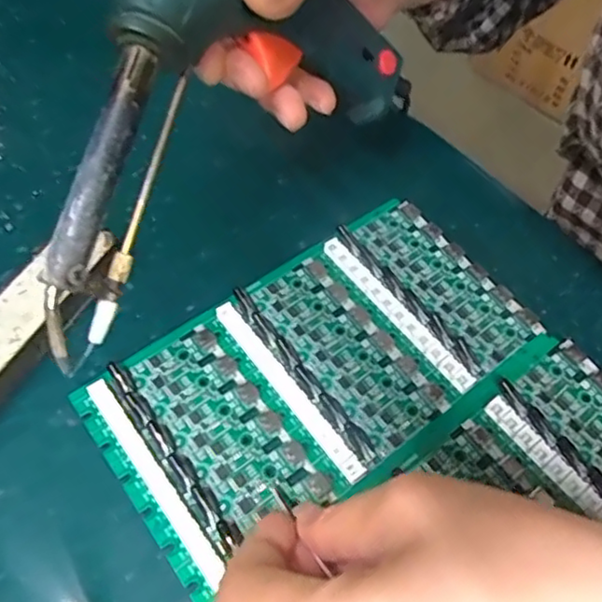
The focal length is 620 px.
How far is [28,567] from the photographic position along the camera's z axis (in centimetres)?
23.1

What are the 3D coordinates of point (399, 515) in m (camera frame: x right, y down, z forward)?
(0.027, 0.058, 0.171)

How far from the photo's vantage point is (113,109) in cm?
20.0

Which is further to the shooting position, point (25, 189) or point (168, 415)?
point (25, 189)

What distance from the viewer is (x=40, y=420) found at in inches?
10.36

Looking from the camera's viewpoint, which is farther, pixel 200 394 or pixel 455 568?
pixel 200 394

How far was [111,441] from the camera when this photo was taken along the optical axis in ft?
0.834

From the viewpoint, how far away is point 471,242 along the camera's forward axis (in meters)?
0.317

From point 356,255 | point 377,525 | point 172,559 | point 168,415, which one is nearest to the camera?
point 377,525

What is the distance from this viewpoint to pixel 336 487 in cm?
24.8

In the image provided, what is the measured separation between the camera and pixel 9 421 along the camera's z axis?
0.860 feet

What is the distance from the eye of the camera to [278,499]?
0.244 m

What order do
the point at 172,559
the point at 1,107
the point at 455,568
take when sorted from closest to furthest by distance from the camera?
the point at 455,568 < the point at 172,559 < the point at 1,107

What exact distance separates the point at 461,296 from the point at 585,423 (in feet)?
0.253

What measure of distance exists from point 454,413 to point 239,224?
0.472 ft

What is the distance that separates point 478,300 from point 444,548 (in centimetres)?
16.2

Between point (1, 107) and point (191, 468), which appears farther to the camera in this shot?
point (1, 107)

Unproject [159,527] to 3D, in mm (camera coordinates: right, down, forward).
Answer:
(-53, 85, 237)

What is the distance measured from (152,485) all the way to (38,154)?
7.78 inches

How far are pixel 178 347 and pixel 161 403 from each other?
27 mm

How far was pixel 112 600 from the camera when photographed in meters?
0.228

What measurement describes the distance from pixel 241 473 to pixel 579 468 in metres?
0.137

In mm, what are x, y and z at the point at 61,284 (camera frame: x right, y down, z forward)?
(-75, -6, 195)
